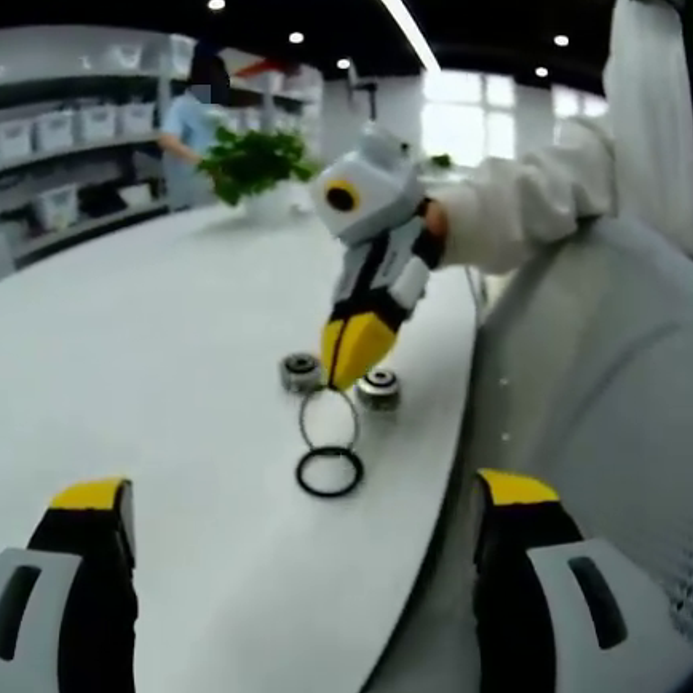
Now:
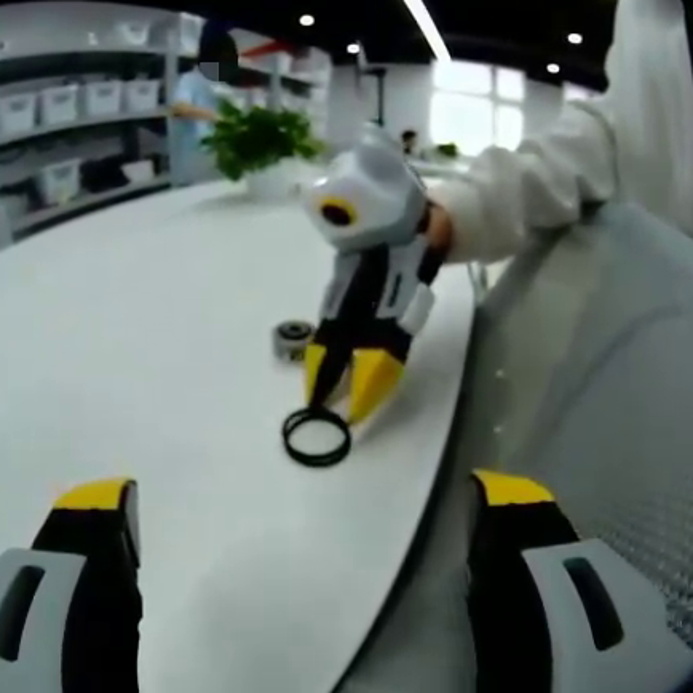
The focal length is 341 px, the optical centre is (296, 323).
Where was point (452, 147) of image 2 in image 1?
[446, 158]
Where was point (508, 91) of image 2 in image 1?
[498, 98]
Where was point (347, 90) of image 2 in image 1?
[339, 105]
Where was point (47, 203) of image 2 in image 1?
[46, 229]
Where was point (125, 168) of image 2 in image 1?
[122, 192]
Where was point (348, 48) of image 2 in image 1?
[339, 64]
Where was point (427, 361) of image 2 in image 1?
[432, 387]
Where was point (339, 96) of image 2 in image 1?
[332, 112]
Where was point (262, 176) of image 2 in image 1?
[260, 200]
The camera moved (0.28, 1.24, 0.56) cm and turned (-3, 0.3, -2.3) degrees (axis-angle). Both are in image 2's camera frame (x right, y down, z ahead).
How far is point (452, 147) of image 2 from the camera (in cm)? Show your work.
In image 1: (446, 158)
Lens distortion: too large to triangulate
Depth ≈ 366.9 cm
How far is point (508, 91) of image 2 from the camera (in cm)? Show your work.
In image 1: (498, 98)
Lens distortion: too large to triangulate
Depth ≈ 339.0 cm
